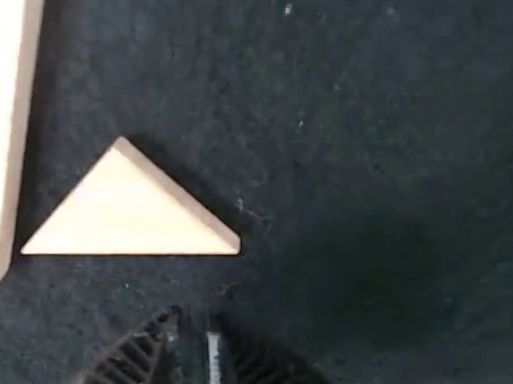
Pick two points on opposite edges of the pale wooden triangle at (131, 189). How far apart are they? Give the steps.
Real size: about 2.5 cm
Endpoints: (131, 142), (131, 254)
Apparent size = 254 - 142 = 112 px
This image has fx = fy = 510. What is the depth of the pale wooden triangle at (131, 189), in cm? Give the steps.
Distance = focal length * real size / apparent size = 510 * 2.5 / 112 = 11.4 cm
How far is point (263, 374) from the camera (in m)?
0.106
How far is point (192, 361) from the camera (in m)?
0.139
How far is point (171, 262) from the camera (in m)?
0.124
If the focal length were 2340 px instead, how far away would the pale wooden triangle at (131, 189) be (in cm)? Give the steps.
Distance = focal length * real size / apparent size = 2340 * 2.5 / 112 = 52.2 cm
